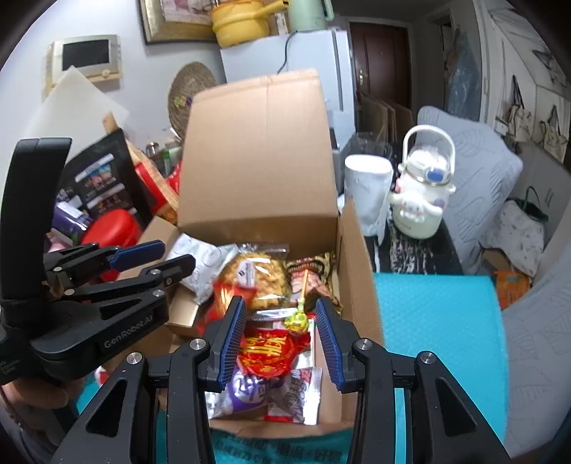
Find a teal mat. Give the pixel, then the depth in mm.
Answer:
(439,339), 205 mm

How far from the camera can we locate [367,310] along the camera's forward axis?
0.156 meters

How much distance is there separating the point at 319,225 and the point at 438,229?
0.925 ft

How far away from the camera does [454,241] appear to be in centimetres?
37.6

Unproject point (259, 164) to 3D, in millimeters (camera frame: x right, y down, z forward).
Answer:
(-29, -108, 287)

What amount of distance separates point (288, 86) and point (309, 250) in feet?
0.870

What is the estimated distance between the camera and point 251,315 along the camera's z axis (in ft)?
0.758

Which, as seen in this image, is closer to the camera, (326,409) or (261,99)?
(326,409)

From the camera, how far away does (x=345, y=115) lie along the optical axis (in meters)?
0.518

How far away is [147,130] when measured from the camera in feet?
1.686

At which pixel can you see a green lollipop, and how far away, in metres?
[295,321], 0.217 metres

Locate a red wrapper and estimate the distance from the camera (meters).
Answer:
[271,350], 0.193 meters

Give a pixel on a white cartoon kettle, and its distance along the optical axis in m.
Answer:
(421,200), 0.286 m

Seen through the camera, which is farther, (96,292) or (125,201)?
(125,201)

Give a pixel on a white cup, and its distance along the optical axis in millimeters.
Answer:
(368, 189), 315 millimeters

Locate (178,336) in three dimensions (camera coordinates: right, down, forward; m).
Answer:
(-0.143, 0.130, 0.265)

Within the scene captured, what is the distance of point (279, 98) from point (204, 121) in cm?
12.9

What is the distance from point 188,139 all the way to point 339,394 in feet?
1.372

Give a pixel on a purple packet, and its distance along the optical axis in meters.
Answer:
(250, 389), 0.164 meters

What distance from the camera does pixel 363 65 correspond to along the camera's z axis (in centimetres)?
239.1

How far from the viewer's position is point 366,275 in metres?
0.169

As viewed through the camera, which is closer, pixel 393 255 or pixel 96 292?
pixel 96 292

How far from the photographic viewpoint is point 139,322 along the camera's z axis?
8.9cm
